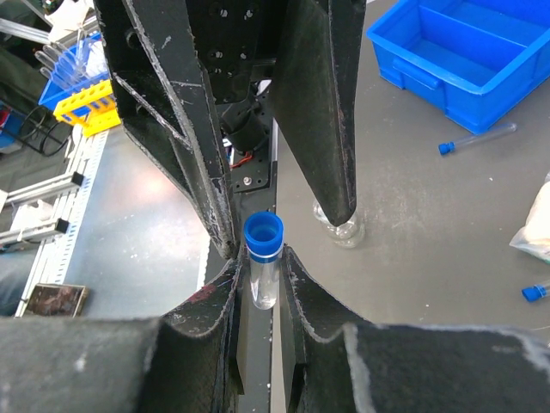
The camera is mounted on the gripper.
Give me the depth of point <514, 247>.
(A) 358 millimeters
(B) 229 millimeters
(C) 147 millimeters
A
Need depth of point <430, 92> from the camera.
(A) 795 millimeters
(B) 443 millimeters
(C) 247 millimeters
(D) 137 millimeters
B
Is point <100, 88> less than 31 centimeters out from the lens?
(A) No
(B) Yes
A
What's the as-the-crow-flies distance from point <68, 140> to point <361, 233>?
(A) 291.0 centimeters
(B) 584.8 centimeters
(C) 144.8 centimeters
A
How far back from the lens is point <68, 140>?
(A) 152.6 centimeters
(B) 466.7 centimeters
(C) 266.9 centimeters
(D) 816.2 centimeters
C
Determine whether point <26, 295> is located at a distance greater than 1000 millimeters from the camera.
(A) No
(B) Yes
A
